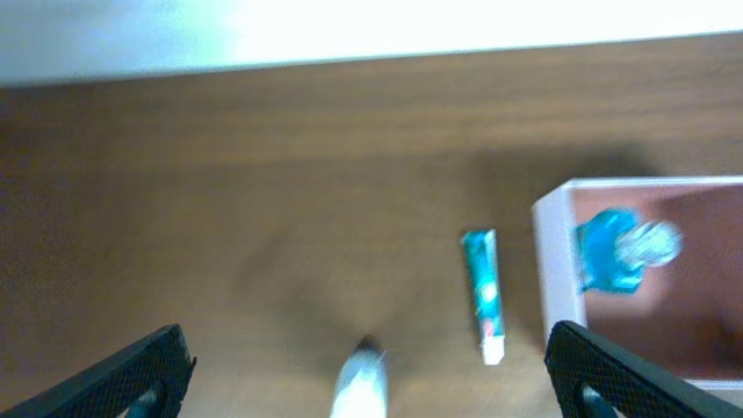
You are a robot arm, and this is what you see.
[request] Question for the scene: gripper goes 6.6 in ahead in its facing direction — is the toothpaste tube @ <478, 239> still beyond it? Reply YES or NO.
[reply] YES
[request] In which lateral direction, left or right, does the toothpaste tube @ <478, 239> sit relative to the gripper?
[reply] right
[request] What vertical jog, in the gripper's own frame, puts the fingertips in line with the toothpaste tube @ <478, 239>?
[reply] 6.4 in down
